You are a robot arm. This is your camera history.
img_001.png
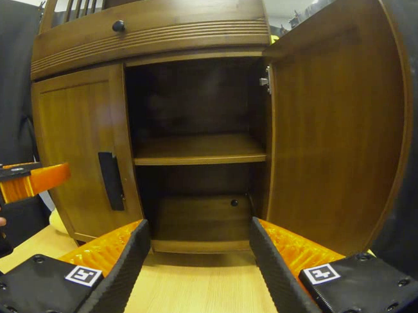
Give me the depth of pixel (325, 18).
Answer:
12.6 centimetres.
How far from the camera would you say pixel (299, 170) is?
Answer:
26.2 centimetres.
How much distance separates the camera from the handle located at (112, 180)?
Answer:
38.3 centimetres.
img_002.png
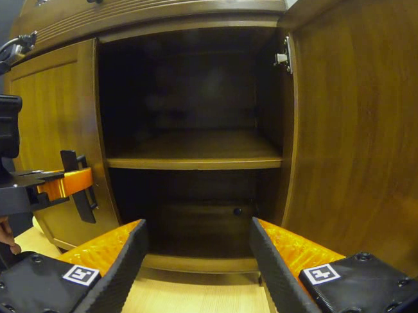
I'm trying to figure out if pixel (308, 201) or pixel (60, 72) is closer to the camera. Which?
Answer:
Pixel (308, 201).
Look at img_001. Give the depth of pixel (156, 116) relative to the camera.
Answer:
71.2 centimetres.
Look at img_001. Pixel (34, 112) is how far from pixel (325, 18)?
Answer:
59.1 centimetres.
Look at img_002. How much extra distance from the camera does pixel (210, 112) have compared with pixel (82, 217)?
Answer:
30.8 centimetres.
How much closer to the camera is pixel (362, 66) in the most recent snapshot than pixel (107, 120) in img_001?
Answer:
27.6 centimetres.
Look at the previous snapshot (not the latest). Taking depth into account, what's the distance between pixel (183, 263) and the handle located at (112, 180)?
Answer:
39.0 centimetres.
